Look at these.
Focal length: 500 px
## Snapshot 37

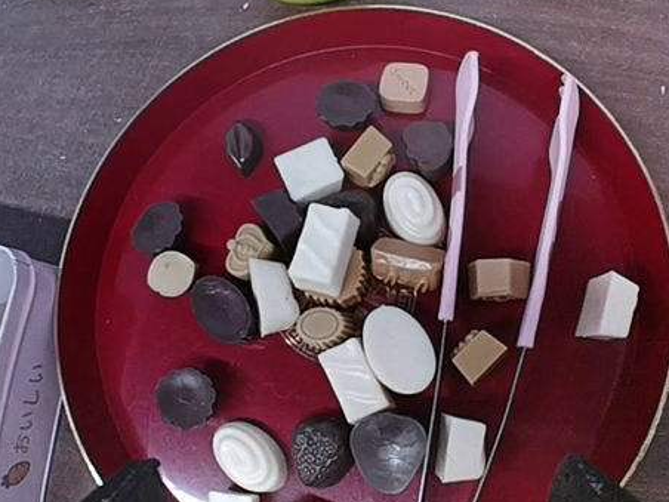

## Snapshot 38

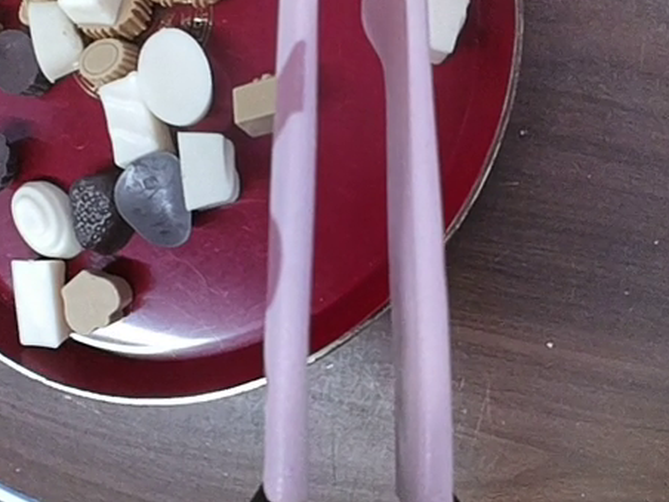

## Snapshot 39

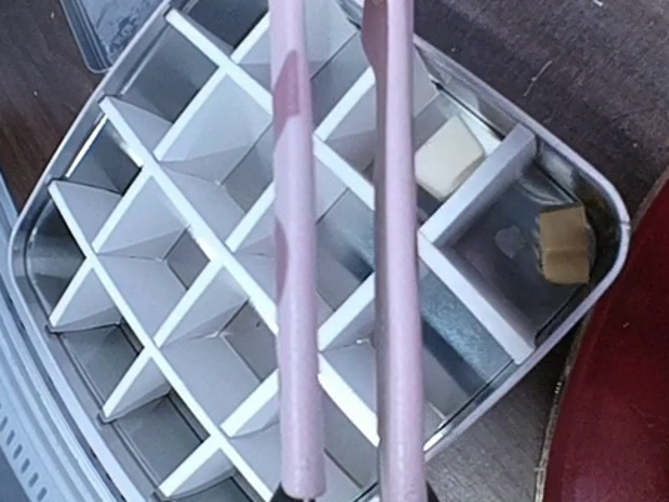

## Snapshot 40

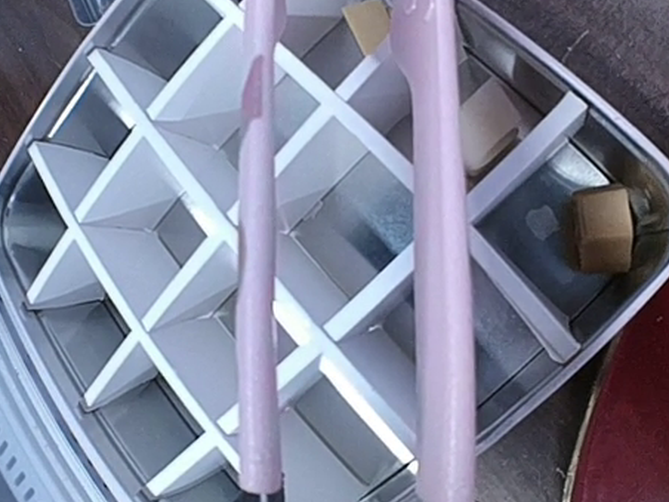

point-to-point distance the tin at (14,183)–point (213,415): 125 mm.
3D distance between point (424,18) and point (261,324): 59 mm.
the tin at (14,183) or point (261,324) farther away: The tin at (14,183).
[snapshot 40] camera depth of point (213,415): 141 mm.
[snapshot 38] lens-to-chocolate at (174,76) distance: 169 mm.
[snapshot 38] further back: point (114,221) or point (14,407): Point (14,407).
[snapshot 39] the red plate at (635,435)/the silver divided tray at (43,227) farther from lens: The silver divided tray.
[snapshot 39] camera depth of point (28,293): 195 mm.
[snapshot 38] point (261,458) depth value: 203 mm.
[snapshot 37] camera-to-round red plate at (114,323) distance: 255 mm.
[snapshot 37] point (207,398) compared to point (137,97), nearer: Point (207,398).
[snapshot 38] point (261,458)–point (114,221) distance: 115 mm.
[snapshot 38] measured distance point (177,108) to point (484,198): 119 mm.
